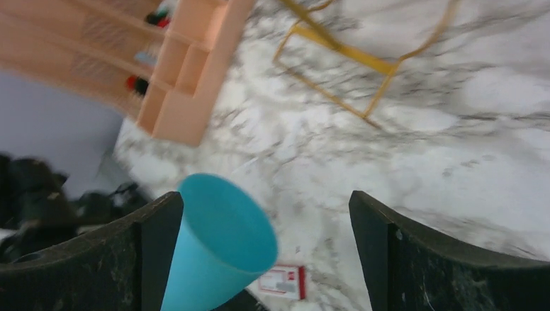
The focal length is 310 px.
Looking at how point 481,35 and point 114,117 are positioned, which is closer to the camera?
point 481,35

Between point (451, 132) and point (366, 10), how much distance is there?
0.184 metres

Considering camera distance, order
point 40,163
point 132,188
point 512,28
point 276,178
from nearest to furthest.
point 512,28, point 40,163, point 276,178, point 132,188

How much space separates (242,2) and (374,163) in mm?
341

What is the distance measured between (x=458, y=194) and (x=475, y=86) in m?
0.104

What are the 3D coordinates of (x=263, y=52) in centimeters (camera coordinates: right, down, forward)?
(-1.8, -15.9, 47.8)

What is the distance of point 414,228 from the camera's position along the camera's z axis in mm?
95

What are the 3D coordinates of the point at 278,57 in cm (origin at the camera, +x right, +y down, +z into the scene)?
(0.5, -14.6, 45.6)

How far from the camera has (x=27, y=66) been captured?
1.919 ft

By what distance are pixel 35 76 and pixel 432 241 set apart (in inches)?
28.08

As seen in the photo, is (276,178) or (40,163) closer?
(40,163)

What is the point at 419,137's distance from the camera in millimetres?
314

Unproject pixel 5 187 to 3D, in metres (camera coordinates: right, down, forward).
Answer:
(-0.262, 0.031, 0.298)

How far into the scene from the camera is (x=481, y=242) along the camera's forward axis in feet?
0.876

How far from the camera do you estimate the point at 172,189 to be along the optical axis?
0.579 m

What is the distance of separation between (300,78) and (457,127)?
20.9 centimetres

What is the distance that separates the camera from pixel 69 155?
747 mm

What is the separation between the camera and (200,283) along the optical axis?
0.617ft

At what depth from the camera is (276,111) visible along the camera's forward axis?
1.454 feet

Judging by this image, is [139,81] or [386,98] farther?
[139,81]

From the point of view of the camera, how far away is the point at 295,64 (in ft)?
1.420

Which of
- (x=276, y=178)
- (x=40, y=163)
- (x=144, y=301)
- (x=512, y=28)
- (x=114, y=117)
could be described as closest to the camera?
(x=144, y=301)

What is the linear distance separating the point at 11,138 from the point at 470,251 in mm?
852
